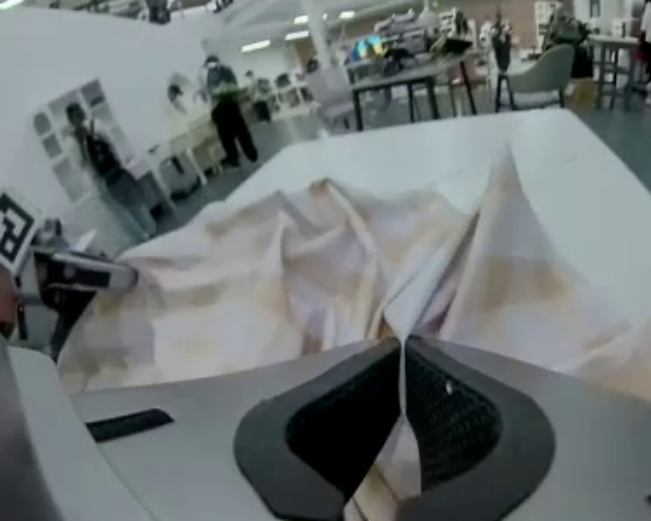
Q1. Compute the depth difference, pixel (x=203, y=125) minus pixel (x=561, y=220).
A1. around 125.3 inches

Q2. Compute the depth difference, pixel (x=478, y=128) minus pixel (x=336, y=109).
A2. around -85.0 inches

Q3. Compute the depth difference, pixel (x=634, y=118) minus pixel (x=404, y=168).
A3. around 28.1 inches

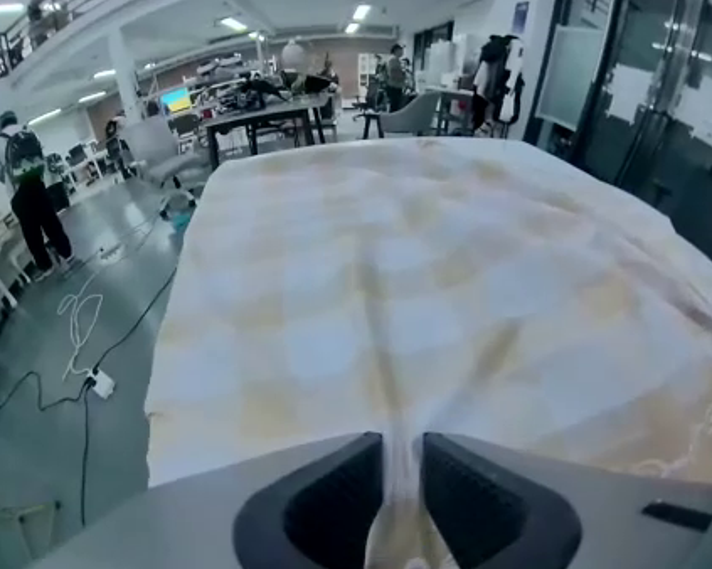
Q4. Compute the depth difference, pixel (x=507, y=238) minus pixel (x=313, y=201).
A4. around -2.2 inches

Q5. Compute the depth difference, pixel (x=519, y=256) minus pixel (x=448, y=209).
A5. around -2.2 inches

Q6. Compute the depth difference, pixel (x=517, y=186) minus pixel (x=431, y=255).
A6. around 5.1 inches

